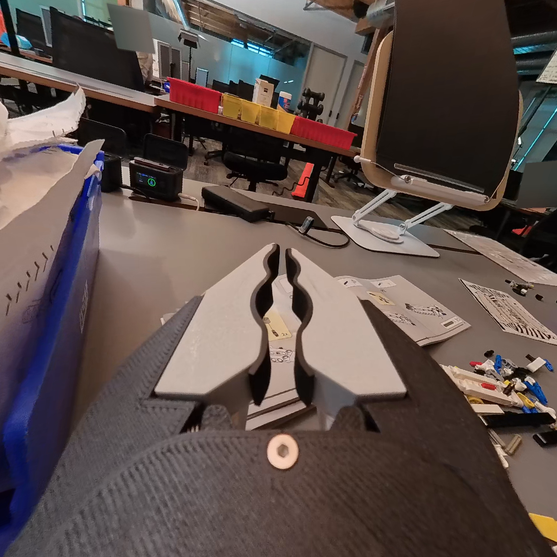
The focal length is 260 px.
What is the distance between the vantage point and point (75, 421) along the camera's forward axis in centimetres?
15.9

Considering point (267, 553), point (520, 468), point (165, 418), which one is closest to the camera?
point (267, 553)

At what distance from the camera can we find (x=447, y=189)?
438mm

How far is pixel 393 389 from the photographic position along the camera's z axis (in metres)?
0.065

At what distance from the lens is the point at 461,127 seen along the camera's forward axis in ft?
1.423

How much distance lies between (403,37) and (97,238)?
0.514 m

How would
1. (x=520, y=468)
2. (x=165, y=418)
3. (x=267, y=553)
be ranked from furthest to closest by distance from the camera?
(x=520, y=468) → (x=165, y=418) → (x=267, y=553)

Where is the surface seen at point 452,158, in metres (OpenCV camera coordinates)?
(0.305, -0.210, 0.438)

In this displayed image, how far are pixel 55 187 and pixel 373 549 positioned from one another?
134 mm

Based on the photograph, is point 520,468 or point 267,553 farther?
point 520,468

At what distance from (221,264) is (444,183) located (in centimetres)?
41.3

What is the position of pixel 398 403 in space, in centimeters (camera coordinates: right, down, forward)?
(2.9, 3.0, 6.2)

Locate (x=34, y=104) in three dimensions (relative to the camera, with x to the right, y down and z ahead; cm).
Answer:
(-128.9, -92.4, 141.1)

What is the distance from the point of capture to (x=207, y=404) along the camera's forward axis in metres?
0.064

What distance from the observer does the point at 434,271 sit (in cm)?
49.4

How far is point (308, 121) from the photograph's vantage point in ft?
5.087

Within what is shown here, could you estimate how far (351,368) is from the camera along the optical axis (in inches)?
2.76

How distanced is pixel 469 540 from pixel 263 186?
137.57 inches

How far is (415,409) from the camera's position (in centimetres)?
6.0

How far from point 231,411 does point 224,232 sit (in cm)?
36.7

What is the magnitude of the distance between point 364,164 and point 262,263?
1.216ft

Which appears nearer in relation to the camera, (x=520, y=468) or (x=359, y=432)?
(x=359, y=432)
